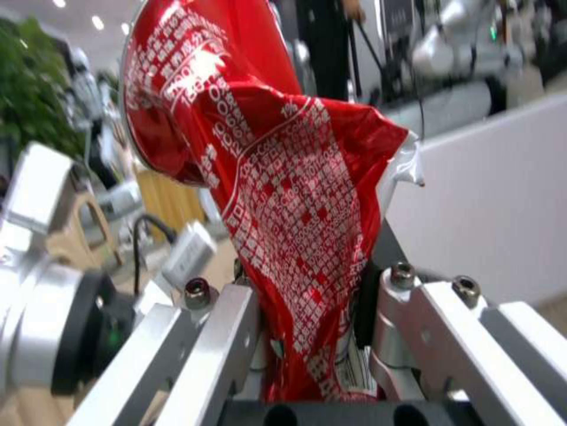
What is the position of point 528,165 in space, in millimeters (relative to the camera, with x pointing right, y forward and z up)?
(587, 687, 85)

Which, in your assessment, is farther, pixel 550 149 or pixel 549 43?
pixel 549 43

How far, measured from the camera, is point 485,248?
0.716 m

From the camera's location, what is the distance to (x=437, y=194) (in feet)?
2.194

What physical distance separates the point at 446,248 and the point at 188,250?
657 millimetres

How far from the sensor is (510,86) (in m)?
1.246

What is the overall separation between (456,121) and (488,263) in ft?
2.130

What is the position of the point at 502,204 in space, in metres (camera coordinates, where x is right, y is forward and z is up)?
(0.533, 0.698, 0.015)

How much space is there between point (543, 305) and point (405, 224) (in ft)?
1.455

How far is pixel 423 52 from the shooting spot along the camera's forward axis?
108.6 centimetres

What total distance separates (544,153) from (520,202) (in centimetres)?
10.0

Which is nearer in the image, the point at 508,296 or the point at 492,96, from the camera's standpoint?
the point at 508,296

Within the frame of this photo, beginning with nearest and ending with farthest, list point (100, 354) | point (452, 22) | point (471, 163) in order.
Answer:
1. point (100, 354)
2. point (471, 163)
3. point (452, 22)

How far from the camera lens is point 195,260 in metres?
0.257

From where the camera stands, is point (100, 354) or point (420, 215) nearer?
point (100, 354)

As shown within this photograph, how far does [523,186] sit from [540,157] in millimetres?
63

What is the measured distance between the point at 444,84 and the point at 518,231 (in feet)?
2.123

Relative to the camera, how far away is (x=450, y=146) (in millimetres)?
651

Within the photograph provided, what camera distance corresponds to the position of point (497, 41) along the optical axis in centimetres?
112.5

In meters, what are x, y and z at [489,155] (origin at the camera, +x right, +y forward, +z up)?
(0.481, 0.668, 0.100)

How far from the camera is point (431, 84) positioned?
3.943 feet

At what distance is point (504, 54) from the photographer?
1127 mm

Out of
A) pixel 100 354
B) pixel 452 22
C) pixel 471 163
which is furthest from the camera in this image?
pixel 452 22
